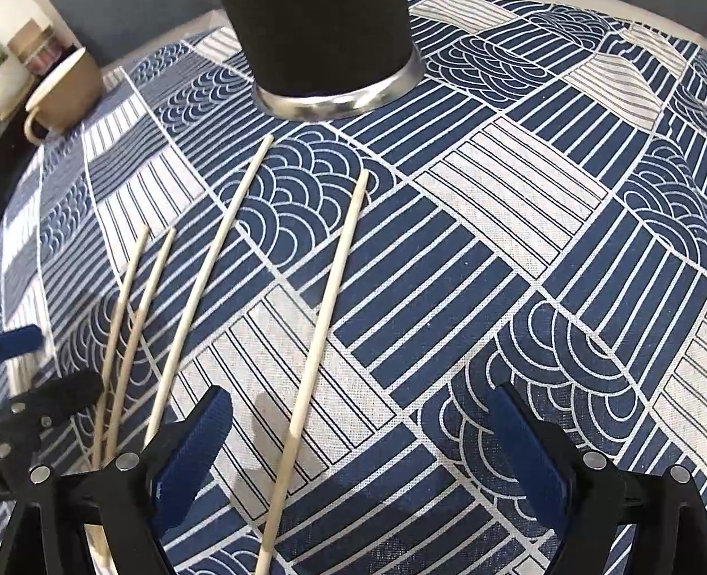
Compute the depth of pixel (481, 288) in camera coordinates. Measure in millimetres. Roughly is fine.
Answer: 132 mm
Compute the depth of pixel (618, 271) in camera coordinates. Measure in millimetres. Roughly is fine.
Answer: 122 mm
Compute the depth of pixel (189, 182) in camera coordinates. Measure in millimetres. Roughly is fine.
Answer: 186 mm
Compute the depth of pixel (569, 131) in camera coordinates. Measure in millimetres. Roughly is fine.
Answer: 156 mm
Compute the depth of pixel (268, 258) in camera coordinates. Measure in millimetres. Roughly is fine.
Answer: 155 mm
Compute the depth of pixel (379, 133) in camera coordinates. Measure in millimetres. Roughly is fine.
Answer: 174 mm
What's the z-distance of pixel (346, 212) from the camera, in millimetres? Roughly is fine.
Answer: 157 mm
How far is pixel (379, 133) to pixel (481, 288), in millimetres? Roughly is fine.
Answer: 100 mm
